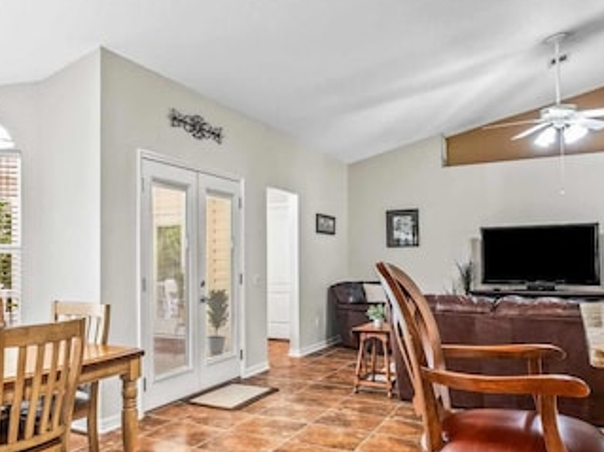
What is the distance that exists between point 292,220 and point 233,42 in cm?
308

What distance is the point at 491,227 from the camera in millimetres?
8268

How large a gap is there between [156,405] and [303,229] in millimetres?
3372

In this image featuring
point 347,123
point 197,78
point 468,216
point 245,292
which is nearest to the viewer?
point 197,78

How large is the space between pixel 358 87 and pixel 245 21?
2054mm

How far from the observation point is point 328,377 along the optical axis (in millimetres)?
5878

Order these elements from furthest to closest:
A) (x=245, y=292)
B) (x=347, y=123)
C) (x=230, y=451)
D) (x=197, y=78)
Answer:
(x=347, y=123) > (x=245, y=292) > (x=197, y=78) > (x=230, y=451)

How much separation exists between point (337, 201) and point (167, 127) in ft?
14.1

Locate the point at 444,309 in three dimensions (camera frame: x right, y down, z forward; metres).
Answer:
(1.07, 0.67, 4.79)

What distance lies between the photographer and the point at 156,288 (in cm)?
436

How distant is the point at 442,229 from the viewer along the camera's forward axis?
858 cm

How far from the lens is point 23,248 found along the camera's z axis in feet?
13.3

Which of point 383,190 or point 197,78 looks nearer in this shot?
point 197,78

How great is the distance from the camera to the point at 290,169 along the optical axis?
685 cm

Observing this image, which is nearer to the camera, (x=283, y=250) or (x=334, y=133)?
(x=334, y=133)

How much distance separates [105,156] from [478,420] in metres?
2.99

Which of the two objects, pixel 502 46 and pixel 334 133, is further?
pixel 334 133

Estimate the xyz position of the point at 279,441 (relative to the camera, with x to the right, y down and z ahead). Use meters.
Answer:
(-0.17, 1.44, 3.79)

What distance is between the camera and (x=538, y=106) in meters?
8.40

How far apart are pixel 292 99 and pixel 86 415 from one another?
3.77m

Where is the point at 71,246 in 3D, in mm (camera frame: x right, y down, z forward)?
(-1673, 148, 3893)

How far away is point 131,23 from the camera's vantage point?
11.8ft

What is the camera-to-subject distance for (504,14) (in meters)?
4.96
